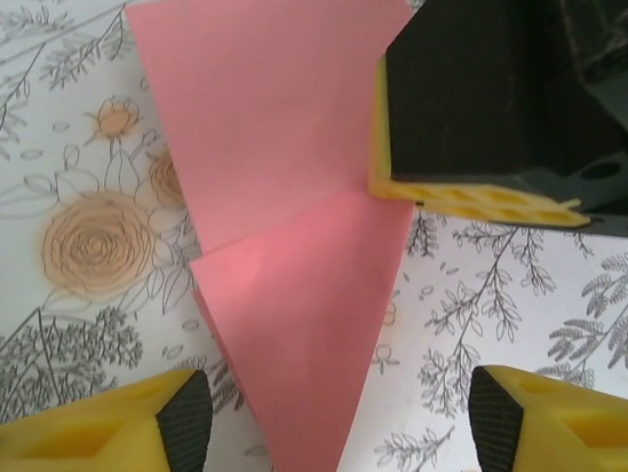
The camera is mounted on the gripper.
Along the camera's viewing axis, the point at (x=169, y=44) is 19.6 cm out.
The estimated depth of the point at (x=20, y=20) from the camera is 19.9 cm.
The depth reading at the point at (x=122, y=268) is 16.7 cm.
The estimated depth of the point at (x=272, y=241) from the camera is 17.2 cm.
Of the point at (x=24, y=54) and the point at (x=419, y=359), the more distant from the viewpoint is the point at (x=24, y=54).
